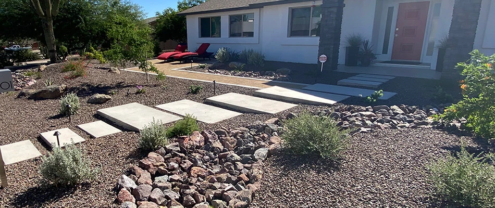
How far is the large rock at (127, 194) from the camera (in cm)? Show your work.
Edges: (116, 198), (135, 198)
True size: about 17.6 cm
Apparent size = 135 - 116 = 19 px
Focal length: about 300 px
Distance from the camera = focal length * true size / apparent size = 300 * 17.6 / 19 = 277.9 cm
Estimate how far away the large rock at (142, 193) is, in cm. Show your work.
Edges: (132, 192), (151, 192)
True size: about 18.6 cm
Apparent size = 151 - 132 = 19 px
Distance from the camera = focal length * true size / apparent size = 300 * 18.6 / 19 = 293.7 cm
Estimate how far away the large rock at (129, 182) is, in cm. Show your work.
Edges: (119, 177), (136, 187)
True size: about 19.6 cm
Apparent size = sqrt((136 - 119)^2 + (187 - 177)^2) = 20 px
Distance from the camera = focal length * true size / apparent size = 300 * 19.6 / 20 = 294.0 cm
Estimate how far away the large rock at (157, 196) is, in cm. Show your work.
Edges: (151, 192), (166, 200)
True size: about 16.5 cm
Apparent size = sqrt((166 - 151)^2 + (200 - 192)^2) = 17 px
Distance from the camera = focal length * true size / apparent size = 300 * 16.5 / 17 = 291.2 cm
